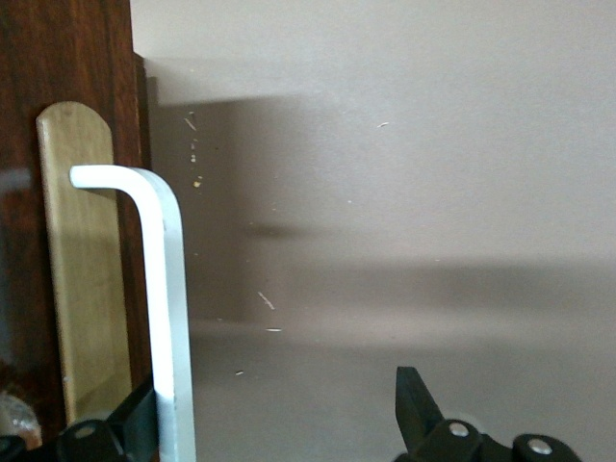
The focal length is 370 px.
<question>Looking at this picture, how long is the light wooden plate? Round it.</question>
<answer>12 cm.</answer>
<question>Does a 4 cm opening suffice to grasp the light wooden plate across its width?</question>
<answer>Yes.</answer>
